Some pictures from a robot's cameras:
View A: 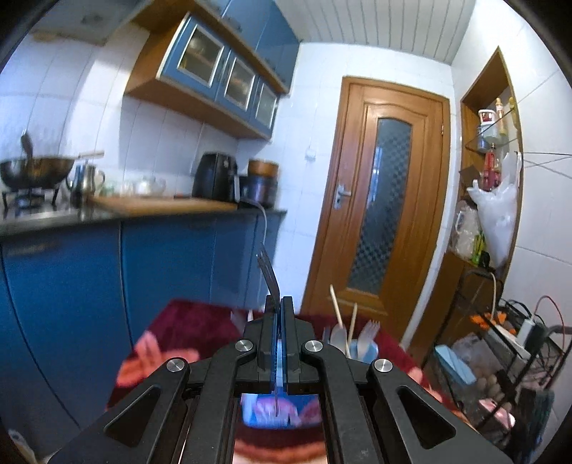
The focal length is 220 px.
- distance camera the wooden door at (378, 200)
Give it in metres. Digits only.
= 1.40
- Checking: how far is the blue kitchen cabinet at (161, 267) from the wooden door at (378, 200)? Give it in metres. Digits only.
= 1.36
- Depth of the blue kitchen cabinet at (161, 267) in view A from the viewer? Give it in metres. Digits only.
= 0.69
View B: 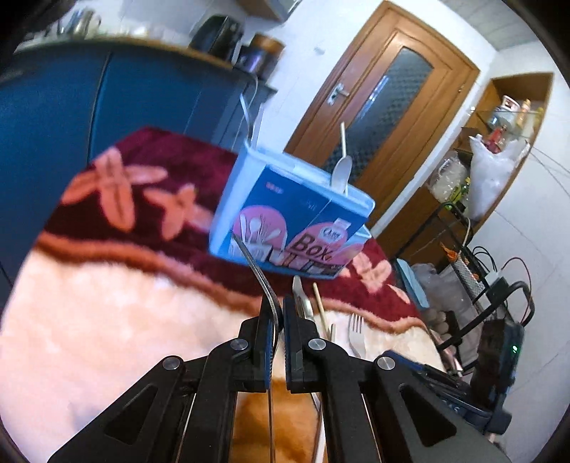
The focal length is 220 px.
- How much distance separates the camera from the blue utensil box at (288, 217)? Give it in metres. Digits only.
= 0.20
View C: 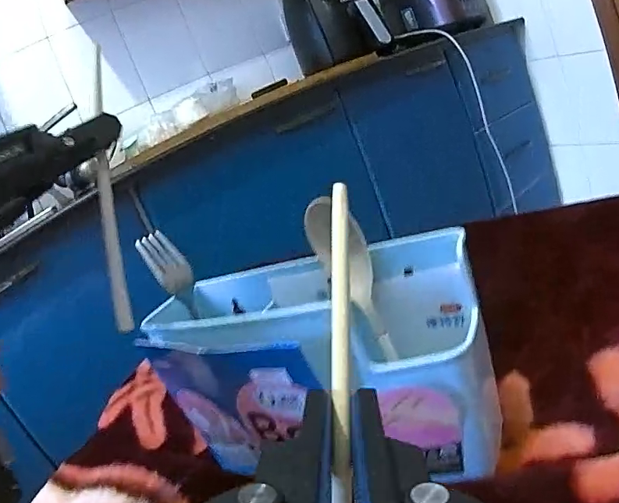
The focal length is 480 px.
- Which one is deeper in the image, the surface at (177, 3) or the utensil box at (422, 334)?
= surface at (177, 3)
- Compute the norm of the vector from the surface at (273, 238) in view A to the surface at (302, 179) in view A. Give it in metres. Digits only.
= 0.48
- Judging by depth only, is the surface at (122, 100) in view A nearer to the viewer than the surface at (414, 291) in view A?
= yep
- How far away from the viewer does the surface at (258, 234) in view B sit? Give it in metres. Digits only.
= 0.21
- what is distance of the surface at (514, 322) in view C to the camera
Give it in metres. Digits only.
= 0.32
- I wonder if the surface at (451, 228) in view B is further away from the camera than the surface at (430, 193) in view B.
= nope
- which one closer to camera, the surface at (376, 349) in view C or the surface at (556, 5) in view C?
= surface at (376, 349) in view C
